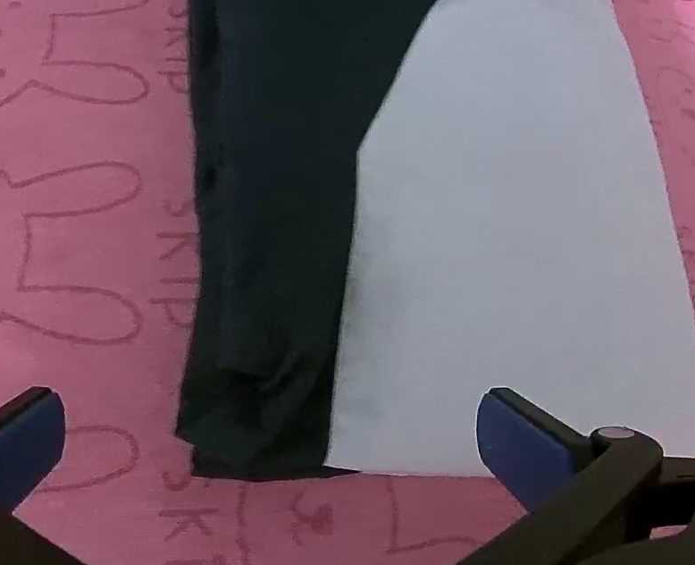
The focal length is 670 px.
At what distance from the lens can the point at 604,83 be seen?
28.2 centimetres

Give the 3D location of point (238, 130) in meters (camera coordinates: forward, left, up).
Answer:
(0.212, 0.035, 0.049)

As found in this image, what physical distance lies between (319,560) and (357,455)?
0.04 m

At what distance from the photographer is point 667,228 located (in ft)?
0.91

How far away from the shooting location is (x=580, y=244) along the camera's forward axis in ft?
0.82

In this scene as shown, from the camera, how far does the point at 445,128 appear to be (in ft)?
0.78

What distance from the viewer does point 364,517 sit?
8.99 inches

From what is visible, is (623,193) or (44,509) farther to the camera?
(623,193)

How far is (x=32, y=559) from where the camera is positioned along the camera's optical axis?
0.209 feet

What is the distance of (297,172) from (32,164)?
0.338 ft

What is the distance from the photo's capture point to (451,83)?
244mm

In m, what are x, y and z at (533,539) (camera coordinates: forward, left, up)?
(0.072, -0.022, -0.030)

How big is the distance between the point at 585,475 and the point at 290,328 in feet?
0.42

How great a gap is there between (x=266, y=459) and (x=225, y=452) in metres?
0.01

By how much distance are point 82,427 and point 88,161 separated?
9.9cm

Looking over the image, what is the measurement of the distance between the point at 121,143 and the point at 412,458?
0.16 metres

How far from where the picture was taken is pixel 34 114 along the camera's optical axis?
0.773 feet

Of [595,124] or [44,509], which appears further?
[595,124]

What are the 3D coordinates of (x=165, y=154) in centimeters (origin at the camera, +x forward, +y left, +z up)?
(24.7, 6.9, 4.9)

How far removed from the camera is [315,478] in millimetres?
227
